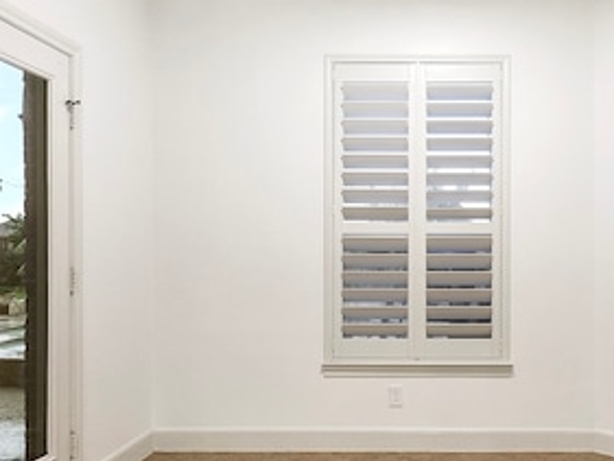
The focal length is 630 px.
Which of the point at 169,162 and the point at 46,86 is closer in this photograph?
the point at 46,86

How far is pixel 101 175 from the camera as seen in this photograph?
3.35 metres

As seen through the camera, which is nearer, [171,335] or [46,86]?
[46,86]

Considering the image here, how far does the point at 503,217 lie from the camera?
3.42m

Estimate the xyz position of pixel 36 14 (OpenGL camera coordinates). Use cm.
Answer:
(-106, 88, -286)

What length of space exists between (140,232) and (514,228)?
2.08m

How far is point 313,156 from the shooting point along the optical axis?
3669 millimetres

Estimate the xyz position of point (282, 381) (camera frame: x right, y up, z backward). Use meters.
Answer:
(-0.11, -0.87, -3.70)

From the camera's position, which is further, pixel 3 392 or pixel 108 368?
pixel 108 368

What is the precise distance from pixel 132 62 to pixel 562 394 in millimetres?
3003

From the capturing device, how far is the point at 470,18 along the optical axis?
137 inches

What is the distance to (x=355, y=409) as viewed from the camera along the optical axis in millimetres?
3608

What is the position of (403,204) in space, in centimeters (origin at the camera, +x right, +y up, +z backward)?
(57, 15, -356)

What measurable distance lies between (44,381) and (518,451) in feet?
7.87

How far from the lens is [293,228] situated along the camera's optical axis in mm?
3685

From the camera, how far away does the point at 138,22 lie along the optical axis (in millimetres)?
3715

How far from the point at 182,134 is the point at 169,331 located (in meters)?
1.14

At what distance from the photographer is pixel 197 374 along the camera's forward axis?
3.80m

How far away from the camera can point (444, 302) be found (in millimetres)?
3499

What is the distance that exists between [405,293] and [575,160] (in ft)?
4.07

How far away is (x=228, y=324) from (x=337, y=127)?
130cm
